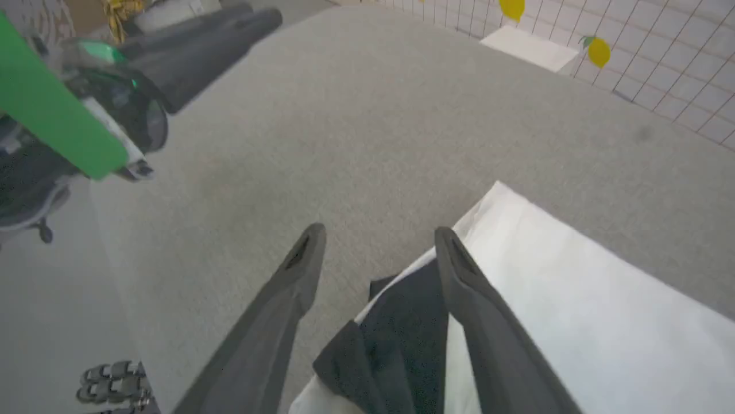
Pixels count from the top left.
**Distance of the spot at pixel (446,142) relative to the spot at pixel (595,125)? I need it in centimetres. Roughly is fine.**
13 centimetres

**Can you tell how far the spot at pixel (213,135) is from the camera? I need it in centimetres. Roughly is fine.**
29 centimetres

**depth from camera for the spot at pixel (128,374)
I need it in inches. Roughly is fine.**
17 inches

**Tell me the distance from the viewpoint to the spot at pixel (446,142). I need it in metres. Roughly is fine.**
0.24 metres

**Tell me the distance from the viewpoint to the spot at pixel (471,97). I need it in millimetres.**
278 millimetres

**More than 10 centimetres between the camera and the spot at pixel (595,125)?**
yes

